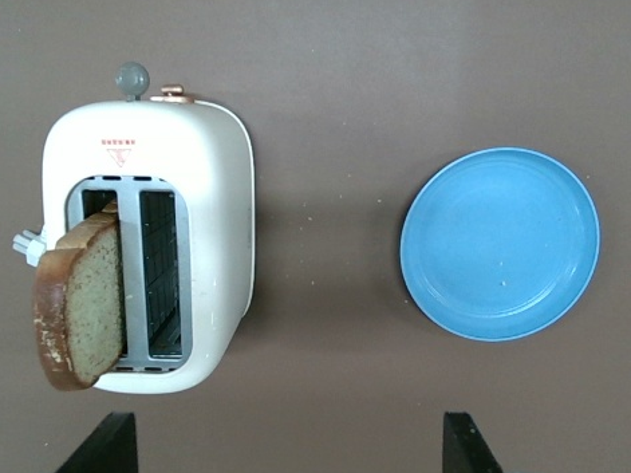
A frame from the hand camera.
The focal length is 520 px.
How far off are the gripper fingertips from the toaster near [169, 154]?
24.5 centimetres from the fingertips.

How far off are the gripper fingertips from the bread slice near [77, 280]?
21.6 centimetres from the fingertips.

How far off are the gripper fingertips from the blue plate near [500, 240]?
41.5 centimetres from the fingertips.

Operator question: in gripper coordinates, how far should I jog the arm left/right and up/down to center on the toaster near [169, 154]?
You'd move 9.8 centimetres to the left and 9.5 centimetres up.

